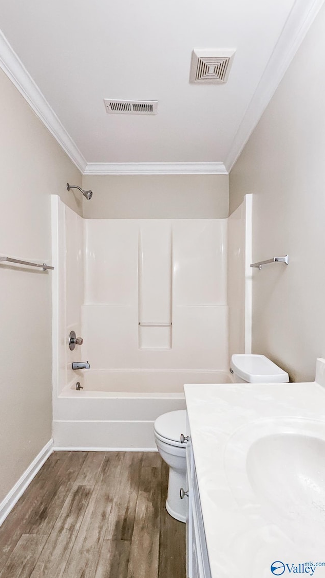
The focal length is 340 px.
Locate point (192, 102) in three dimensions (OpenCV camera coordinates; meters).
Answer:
(0.19, -1.17, 2.11)

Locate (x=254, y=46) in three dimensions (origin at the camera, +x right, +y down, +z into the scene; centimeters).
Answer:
(44, -117, 161)

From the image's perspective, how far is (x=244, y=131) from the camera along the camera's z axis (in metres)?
2.41

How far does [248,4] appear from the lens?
138cm

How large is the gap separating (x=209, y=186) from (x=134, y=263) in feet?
3.43

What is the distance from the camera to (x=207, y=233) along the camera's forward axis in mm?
3245

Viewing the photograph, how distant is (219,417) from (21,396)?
138 centimetres

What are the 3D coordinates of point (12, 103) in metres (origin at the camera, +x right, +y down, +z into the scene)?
(-0.80, -0.99, 1.79)

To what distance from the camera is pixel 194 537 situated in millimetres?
917

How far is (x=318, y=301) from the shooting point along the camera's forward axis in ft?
4.40

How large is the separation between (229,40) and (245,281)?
4.74 ft

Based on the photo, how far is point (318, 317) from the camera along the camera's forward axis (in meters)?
1.34

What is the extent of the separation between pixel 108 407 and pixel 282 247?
1604 millimetres

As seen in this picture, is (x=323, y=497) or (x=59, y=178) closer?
(x=323, y=497)

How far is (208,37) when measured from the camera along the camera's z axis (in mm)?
1564

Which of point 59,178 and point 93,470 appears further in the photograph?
point 59,178

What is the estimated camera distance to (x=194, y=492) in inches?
34.2

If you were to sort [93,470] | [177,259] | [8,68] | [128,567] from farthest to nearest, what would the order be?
[177,259]
[93,470]
[8,68]
[128,567]

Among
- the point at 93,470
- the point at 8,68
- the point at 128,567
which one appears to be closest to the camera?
the point at 128,567

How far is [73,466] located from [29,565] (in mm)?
773

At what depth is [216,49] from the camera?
64.6 inches

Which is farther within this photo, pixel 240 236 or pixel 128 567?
pixel 240 236

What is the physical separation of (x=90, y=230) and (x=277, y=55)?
212 cm
